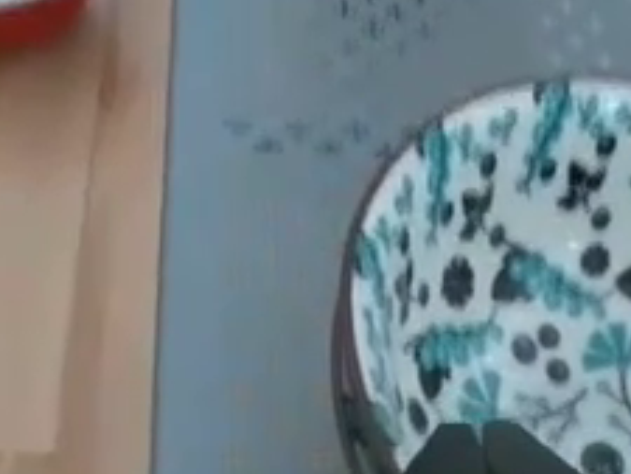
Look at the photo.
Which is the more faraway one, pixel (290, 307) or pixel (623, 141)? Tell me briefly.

Depth comparison of pixel (290, 307) and pixel (623, 141): the farther is pixel (290, 307).

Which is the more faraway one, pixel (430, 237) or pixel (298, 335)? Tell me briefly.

Depth comparison of pixel (430, 237) and pixel (298, 335): the farther is pixel (298, 335).

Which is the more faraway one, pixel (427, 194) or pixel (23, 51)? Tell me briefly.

Depth comparison of pixel (427, 194) and pixel (23, 51): the farther is pixel (23, 51).

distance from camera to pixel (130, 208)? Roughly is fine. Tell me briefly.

From the viewpoint of this photo, pixel (130, 208) is 42 cm away.

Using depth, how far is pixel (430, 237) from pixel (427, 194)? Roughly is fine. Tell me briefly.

distance from pixel (430, 237) to pixel (427, 194) is roughly 1 cm

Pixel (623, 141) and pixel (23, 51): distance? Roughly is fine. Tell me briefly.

The distance from pixel (623, 141) to pixel (23, 51) is 36 cm.

